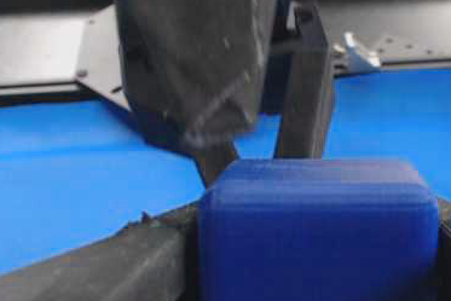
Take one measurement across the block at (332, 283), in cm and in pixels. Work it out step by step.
Actual span ≈ 4.4 cm
Endpoints: (200, 283), (434, 283)
Span in the image = 434 − 200 = 234 px
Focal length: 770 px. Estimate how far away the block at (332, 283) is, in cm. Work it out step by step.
Depth = focal length × actual span ÷ span in the image = 770 × 4.4 ÷ 234 = 14.5 cm
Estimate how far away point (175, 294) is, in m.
0.14
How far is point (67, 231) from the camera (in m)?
0.54
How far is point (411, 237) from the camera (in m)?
0.14
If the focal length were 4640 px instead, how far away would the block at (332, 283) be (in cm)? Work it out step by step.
Depth = focal length × actual span ÷ span in the image = 4640 × 4.4 ÷ 234 = 87.2 cm
